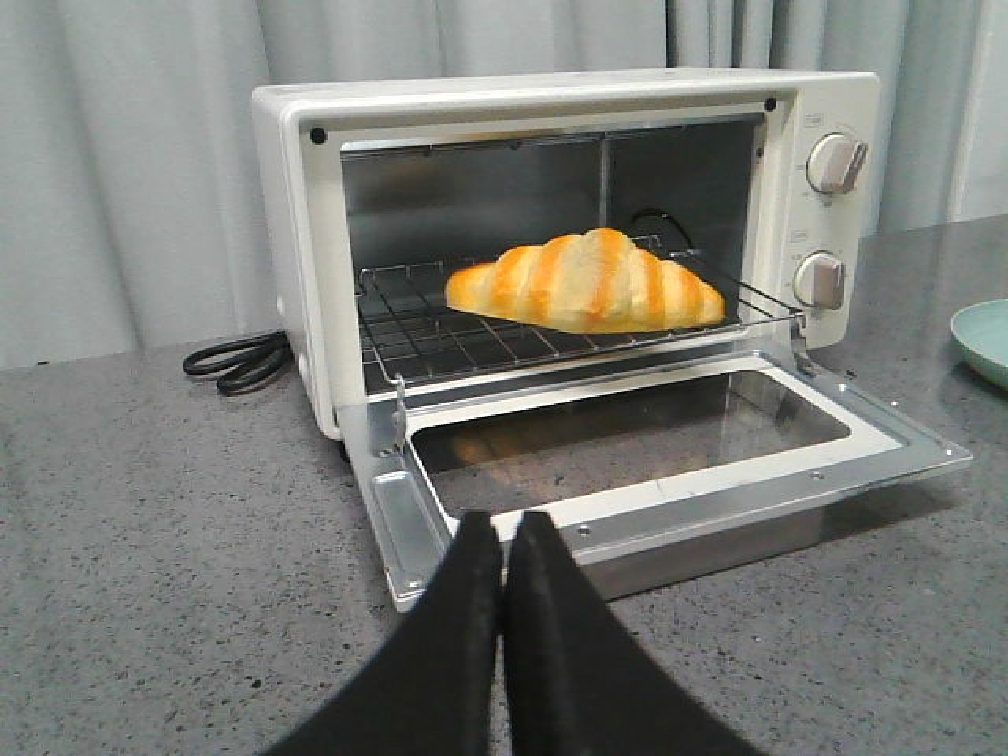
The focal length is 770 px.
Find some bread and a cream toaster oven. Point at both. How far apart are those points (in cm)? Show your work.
Bread: at (575, 284), depth ~ 41.0 cm
Cream toaster oven: at (684, 452), depth ~ 44.4 cm
Offset across the image ~ 11.5 cm
Depth offset = 44.4 - 41.0 = 3.4 cm
Straight-line distance = sqrt(offset across the image**2 + depth offset**2) = sqrt(11.5**2 + 3.4**2) = 12.0 cm
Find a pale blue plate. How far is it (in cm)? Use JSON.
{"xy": [982, 323], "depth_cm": 58.4}
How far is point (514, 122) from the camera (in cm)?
40.5
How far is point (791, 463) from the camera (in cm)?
37.1
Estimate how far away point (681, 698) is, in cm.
6.5
